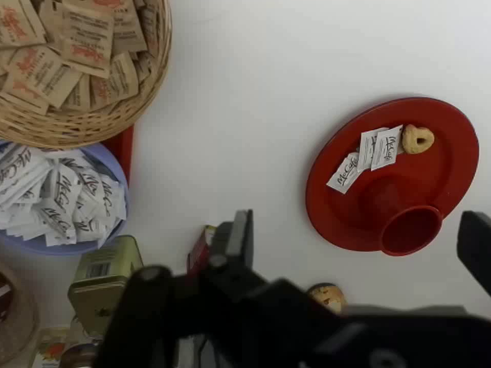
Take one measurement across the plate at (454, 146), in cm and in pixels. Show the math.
Actual size ≈ 25.6 cm
Edge pixels: (308, 212), (474, 130)
Size in the image = √((474 − 308)² + (212 − 130)²) = 185 px
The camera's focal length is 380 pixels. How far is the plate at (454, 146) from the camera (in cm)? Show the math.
Distance = focal length × actual size / size in the image = 380 × 25.6 / 185 = 52.6 cm
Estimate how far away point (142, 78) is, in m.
0.35
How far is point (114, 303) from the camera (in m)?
0.46
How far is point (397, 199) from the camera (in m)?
0.52
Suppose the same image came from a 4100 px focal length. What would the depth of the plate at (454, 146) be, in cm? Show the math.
Distance = focal length × actual size / size in the image = 4100 × 25.6 / 185 = 567.4 cm
